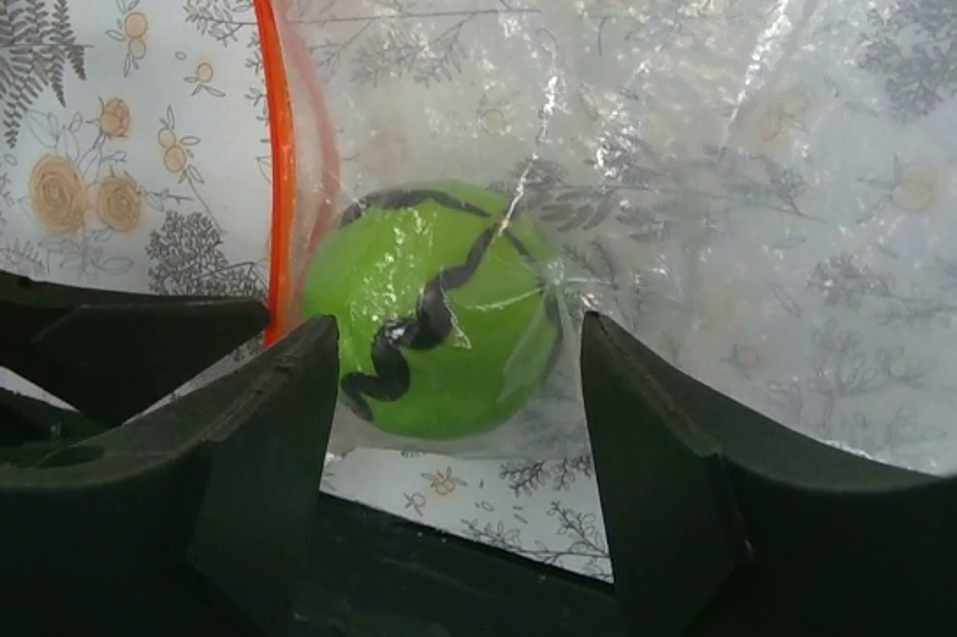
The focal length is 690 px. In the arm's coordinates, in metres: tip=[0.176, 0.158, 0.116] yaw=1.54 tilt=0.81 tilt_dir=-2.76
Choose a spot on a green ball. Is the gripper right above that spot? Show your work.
Green ball: pixel (431, 278)
Going straight down, the gripper lands at: (529, 285)
Gap right in the picture ≈ -0.023 m
Gap up in the picture ≈ 0.003 m
Picture right, in the arm's axes = (cos(yaw), sin(yaw)) = (cos(1.54), sin(1.54)) = (0.031, 1.000)
Picture up, in the arm's axes = (-sin(yaw), cos(yaw)) = (-1.000, 0.031)
Move = gap right × picture right + gap up × picture up = -0.023 × (0.031, 1.000) + 0.003 × (-1.000, 0.031) = (-0.004, -0.023) m
Target = tip + move = (0.176, 0.158) + (-0.004, -0.023) = (0.172, 0.135) m
Distance to move = √((-0.004)² + (-0.023)²) = 0.023 m
Lined up (within 0.02 m)? 0.023 ≥ 0.02, so no
